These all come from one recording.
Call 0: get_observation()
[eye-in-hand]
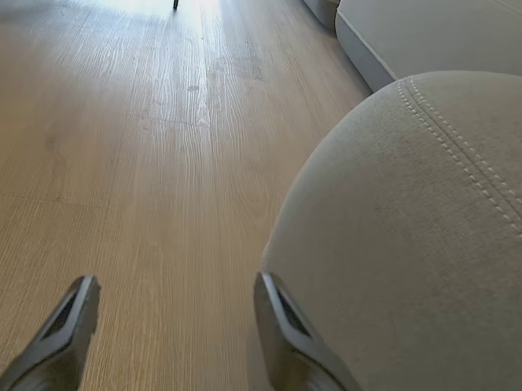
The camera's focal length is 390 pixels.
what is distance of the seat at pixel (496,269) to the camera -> 19.3 centimetres.
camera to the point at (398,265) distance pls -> 23.5 centimetres.
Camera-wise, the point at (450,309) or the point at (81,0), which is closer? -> The point at (450,309).
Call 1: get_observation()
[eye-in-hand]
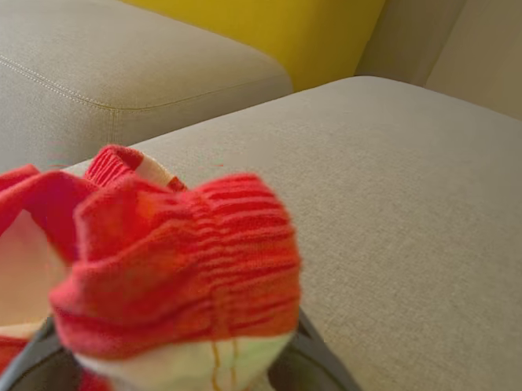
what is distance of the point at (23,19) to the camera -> 57.8 centimetres.
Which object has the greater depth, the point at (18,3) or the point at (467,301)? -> The point at (18,3).
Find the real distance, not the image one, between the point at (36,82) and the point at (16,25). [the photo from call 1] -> 18.1 centimetres.
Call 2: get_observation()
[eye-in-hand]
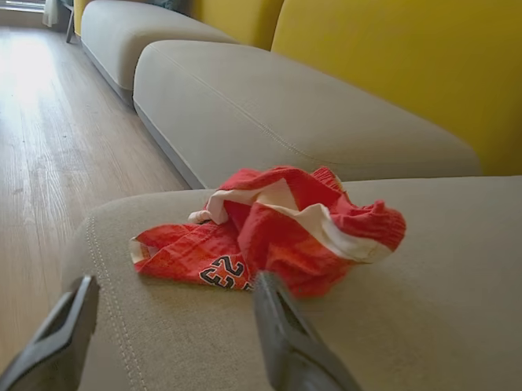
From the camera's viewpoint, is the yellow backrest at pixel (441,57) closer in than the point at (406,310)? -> No.
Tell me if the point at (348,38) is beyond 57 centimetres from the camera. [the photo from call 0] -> Yes.
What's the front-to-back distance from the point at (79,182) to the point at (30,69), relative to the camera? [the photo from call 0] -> 23.2 centimetres.
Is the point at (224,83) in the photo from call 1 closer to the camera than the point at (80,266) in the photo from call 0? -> No.
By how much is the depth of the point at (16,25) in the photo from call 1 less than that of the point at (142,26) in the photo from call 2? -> 109.6 centimetres.
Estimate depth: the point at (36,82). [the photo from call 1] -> 46.6 centimetres.
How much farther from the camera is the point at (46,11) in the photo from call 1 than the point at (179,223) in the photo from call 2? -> 21.7 centimetres.
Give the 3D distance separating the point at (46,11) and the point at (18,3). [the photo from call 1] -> 6.9 centimetres.
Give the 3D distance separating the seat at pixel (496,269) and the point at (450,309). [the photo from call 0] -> 2.7 centimetres.
